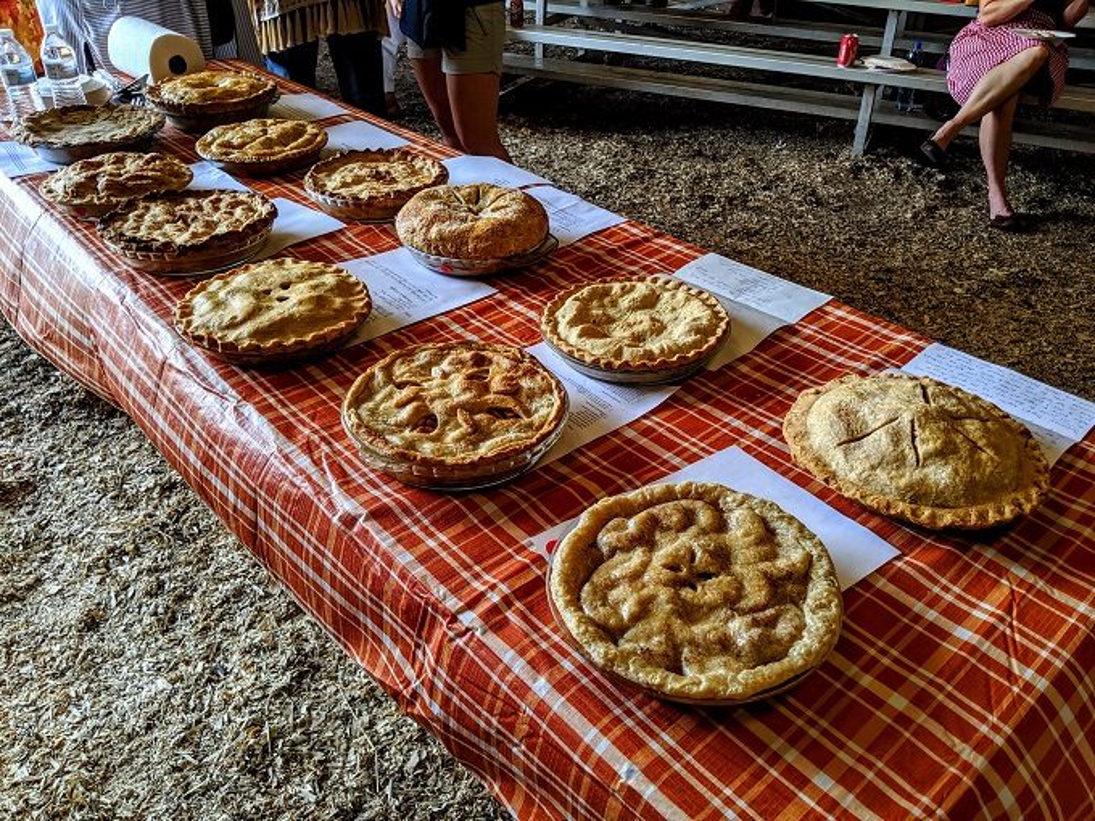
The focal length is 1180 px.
Operator: How far apart, point to point, are the white paper towel roll at column 152, row 50 and the plastic water bottle at column 61, row 70, in feet? Format: JSON
Robot: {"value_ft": 0.6}
Operator: Which one is more in the foreground, the white paper towel roll or the spot at column 1036, row 63? Format: JSON
Robot: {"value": "white paper towel roll"}
Operator: dist the spot at column 326, row 366 to the spot at column 1036, row 63, in feet? Format: JSON
Robot: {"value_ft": 7.9}
